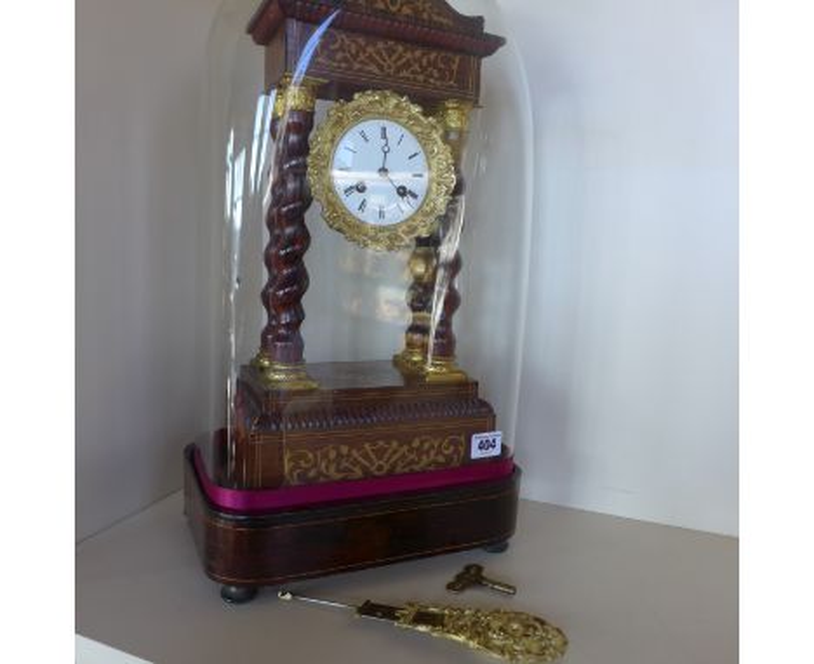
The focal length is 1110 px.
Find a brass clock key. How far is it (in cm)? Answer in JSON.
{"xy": [477, 579], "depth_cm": 100.6}
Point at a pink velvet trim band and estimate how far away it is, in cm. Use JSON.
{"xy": [345, 487], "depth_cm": 99.2}
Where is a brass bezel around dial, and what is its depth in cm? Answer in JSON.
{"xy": [427, 143], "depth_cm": 105.1}
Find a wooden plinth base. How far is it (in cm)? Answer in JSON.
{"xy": [345, 529], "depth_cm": 98.2}
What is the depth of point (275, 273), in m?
1.012
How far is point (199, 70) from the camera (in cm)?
115.5
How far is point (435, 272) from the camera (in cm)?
112.7
